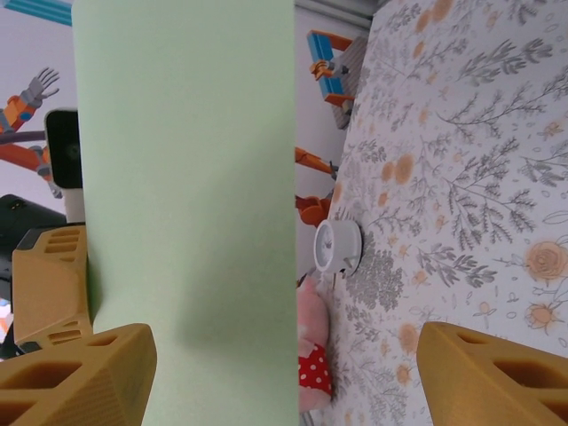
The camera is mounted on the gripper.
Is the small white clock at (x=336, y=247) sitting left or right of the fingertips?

Right.

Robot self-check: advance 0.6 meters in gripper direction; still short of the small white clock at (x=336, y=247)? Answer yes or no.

No.

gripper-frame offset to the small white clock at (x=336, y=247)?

0.074 meters right, 0.197 meters down and 0.363 meters forward.

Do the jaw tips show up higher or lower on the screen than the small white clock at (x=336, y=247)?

Lower.

